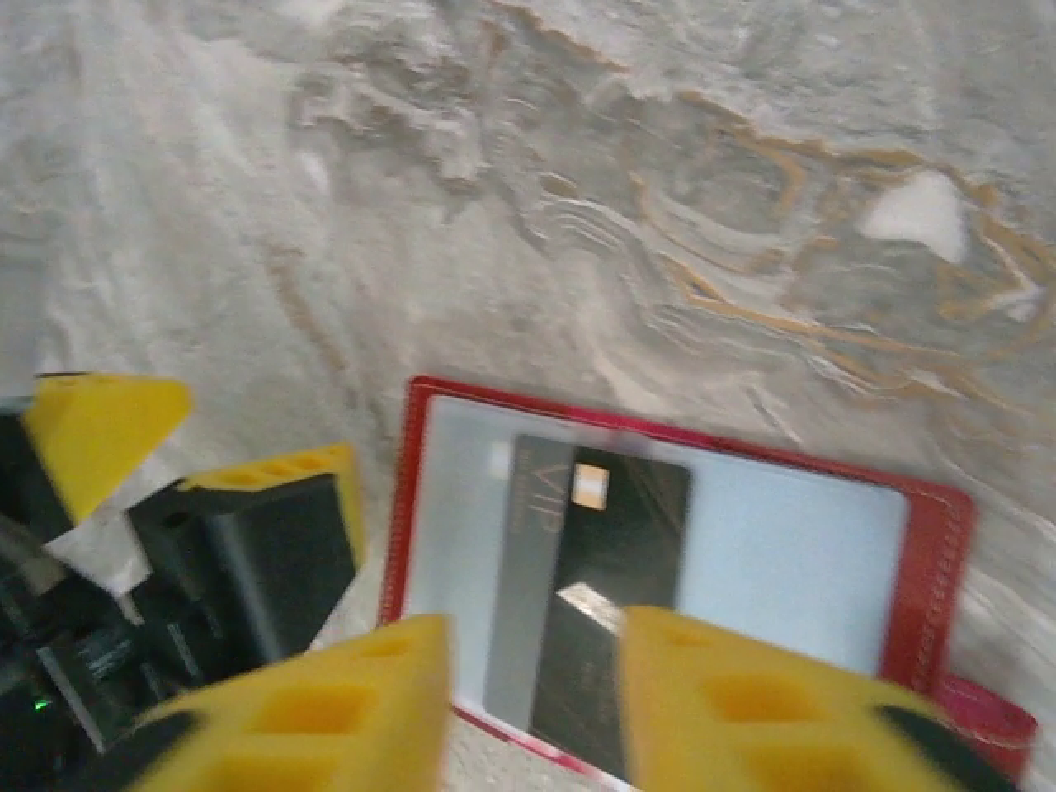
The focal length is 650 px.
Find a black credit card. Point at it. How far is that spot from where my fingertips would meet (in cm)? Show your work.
Where the fingertips would meet: pixel (537, 640), depth: about 9.3 cm
Black credit card: pixel (606, 510), depth: about 18.2 cm
Forward = object depth - fingertip depth = 18.2 - 9.3 = 8.9 cm
Right of the fingertips: about 2.0 cm
Down from the fingertips: about -0.3 cm
Straight-line distance = sqrt(forward^2 + right^2 + down^2) = sqrt(8.9^2 + 2.0^2 + (-0.3)^2) = 9.1 cm
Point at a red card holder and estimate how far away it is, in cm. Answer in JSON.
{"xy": [999, 726], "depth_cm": 13.5}
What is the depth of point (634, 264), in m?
0.179
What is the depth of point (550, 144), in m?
0.192
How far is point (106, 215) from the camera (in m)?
0.325
